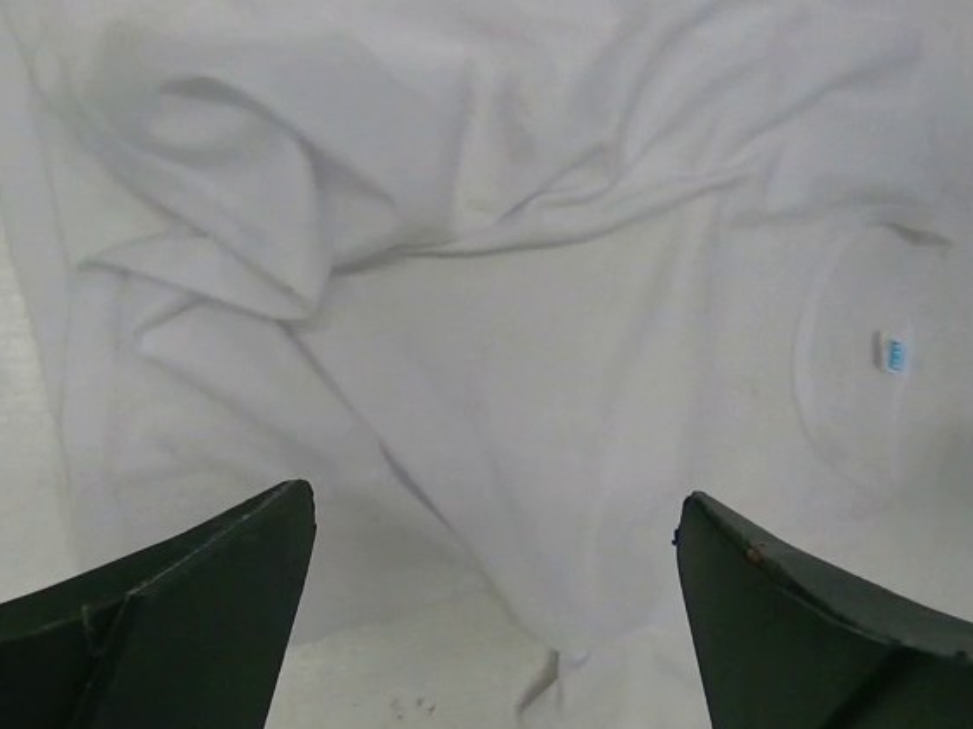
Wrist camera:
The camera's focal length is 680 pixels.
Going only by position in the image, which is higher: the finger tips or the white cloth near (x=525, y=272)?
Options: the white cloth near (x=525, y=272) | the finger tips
the white cloth near (x=525, y=272)
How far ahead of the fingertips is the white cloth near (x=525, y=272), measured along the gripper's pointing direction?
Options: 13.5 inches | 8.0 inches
8.0 inches
